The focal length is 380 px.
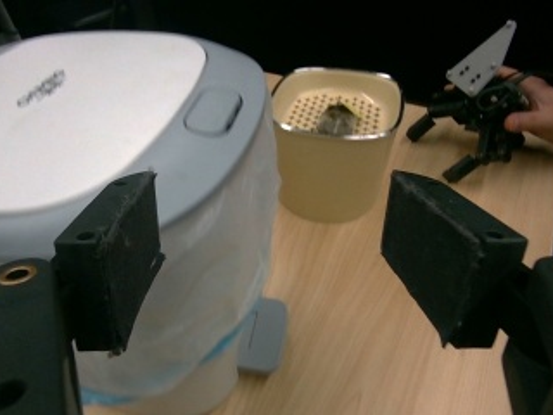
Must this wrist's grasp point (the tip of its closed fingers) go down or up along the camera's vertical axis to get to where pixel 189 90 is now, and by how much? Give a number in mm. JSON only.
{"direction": "up", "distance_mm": 61}

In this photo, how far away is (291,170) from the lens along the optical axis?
0.421 meters

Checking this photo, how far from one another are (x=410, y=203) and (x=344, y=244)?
34.8cm

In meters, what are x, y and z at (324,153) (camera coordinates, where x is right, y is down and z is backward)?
(0.047, -0.055, -0.385)

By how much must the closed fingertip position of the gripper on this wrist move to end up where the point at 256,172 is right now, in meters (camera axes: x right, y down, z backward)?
(-0.011, -0.020, -0.079)

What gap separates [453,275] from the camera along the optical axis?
0.269ft

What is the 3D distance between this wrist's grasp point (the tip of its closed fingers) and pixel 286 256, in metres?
0.318

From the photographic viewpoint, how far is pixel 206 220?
15.2 cm

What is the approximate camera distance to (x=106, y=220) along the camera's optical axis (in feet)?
0.256

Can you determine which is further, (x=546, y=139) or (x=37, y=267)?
(x=546, y=139)

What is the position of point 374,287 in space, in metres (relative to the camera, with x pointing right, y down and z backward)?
(0.100, 0.084, -0.398)

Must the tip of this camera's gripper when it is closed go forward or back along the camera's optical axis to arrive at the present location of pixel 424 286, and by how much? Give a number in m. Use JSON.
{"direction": "back", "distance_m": 0.020}

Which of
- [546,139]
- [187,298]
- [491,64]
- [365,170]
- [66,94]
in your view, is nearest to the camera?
[187,298]

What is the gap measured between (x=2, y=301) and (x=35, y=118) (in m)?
0.145

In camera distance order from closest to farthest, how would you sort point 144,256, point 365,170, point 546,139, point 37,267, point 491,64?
point 37,267
point 144,256
point 365,170
point 491,64
point 546,139

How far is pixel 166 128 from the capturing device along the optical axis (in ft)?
0.547

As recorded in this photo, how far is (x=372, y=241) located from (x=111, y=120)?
1.115 feet

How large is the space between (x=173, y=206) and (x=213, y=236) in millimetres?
27

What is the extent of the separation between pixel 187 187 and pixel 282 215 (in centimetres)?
32.9

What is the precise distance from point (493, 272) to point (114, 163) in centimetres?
13.3

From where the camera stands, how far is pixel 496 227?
0.259ft

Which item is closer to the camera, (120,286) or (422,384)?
(120,286)

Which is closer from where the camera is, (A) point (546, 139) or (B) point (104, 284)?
(B) point (104, 284)

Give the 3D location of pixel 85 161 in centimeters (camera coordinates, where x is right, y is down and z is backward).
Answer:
(-7.9, -1.9, -15.0)

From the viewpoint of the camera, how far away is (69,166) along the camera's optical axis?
5.80 inches

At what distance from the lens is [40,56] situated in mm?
222

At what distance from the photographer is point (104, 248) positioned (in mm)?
71
